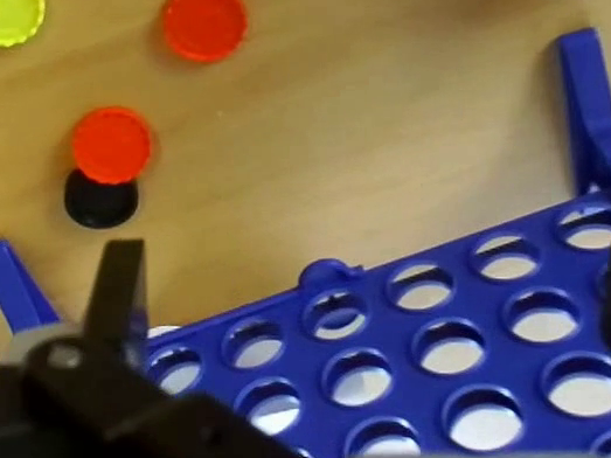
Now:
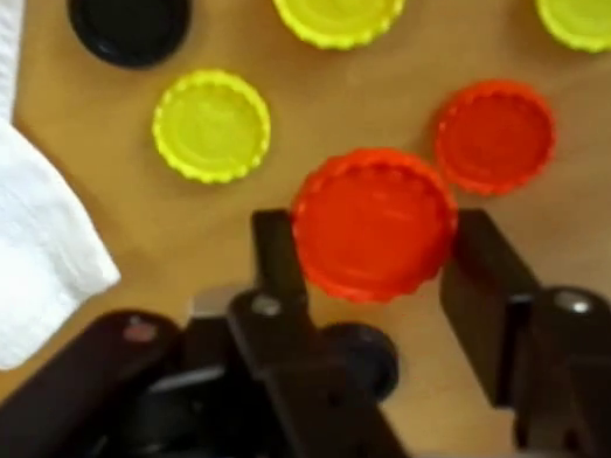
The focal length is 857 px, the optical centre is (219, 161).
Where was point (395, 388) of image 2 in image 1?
[133, 211]
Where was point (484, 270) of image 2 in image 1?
on the gripper
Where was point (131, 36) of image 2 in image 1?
out of view
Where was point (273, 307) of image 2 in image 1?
on the gripper
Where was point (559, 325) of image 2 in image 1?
on the gripper
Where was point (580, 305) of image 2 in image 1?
on the gripper
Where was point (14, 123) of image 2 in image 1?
out of view
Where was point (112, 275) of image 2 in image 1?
out of view
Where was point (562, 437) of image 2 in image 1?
on the gripper
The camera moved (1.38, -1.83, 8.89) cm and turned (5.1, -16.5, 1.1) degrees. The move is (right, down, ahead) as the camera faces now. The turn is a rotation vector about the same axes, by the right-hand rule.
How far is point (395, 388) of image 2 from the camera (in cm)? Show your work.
Same point in image 1: (133, 211)
Lens distortion: small
Corrected for the turn = (133, 211) rotated by (-5.1, 16.5, -1.1) degrees = (384, 289)
Parallax in y = 289 - 388 = -99 px
Pixels from centre = 289 - 161 = 128 px
Depth = (focal length * move down - pixels from centre * move ahead) / parallax = (857 * (-1.83) - 128 * 8.89) / (-99) = (-1568.31 - 1137.92) / (-99) = -2706.23 / (-99) = 27.3 cm
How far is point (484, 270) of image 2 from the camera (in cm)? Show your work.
Same point in image 1: it moves with the camera, so can't triangulate
Estimated depth ≈ 14.4 cm
